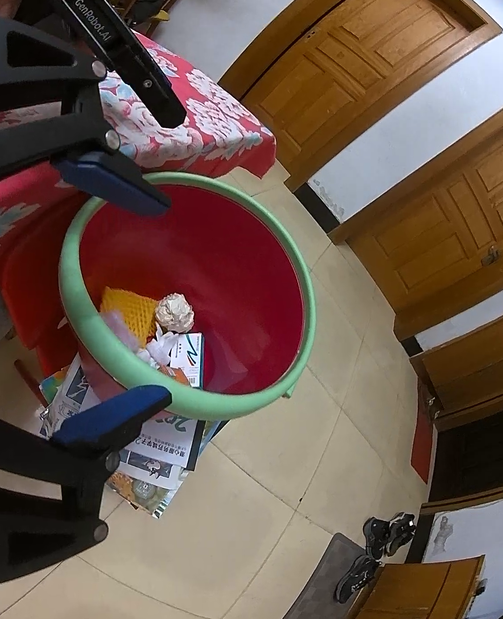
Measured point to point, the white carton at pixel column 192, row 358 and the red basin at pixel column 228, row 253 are 7 in apart.
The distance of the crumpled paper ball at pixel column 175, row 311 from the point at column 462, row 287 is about 79 in.
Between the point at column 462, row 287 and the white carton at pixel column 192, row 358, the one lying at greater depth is the point at column 462, row 287.
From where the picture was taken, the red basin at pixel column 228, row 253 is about 14 in away.
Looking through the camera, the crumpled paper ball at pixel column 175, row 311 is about 15 in away.
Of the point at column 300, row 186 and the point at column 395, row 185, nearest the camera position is the point at column 395, row 185.
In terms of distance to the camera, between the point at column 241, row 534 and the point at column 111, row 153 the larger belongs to the point at column 241, row 534.
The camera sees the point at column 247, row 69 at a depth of 54 in.
